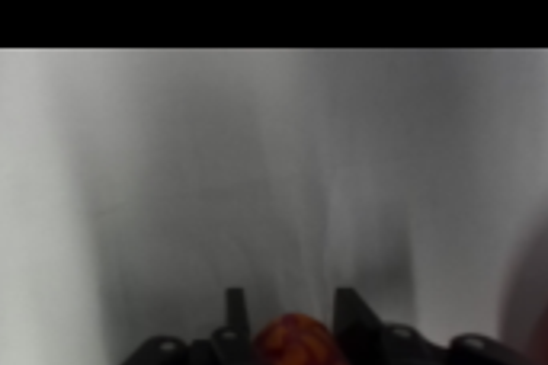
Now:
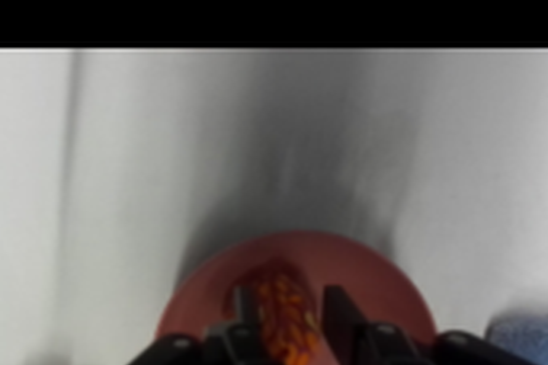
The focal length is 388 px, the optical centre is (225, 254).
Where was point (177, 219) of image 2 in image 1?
[481, 248]
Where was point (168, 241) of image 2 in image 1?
[474, 287]
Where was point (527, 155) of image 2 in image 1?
out of view
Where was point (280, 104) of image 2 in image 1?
out of view
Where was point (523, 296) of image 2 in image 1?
out of view
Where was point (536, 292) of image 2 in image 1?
out of view
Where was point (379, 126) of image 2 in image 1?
out of view
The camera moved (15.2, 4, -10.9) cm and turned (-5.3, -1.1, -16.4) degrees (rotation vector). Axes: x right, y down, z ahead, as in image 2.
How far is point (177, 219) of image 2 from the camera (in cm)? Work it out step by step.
Match in image 1: (481, 248)
Lens distortion: small
With the camera's turn undone = (481, 248) rotated by (5.3, 1.1, 16.4) degrees = (487, 287)
Shift in x = 487 - 177 = 310 px
Pixels from centre = 487 - 225 = 262 px
Depth = (focal length · move right - pixels from centre · move ahead) / shift = (388 · 15.2 - 262 · (-10.9)) / 310 = (5897.6 - (-2855.8)) / 310 = 8753.4 / 310 = 28.2 cm
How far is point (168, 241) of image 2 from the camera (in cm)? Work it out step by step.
Match in image 1: (474, 287)
Lens distortion: small
With the camera's turn undone = (474, 287) rotated by (5.3, 1.1, 16.4) degrees = (467, 322)
Shift in x = 467 - 168 = 299 px
Pixels from centre = 467 - 225 = 242 px
Depth = (focal length · move right - pixels from centre · move ahead) / shift = (388 · 15.2 - 242 · (-10.9)) / 299 = (5897.6 - (-2637.8)) / 299 = 8535.4 / 299 = 28.5 cm
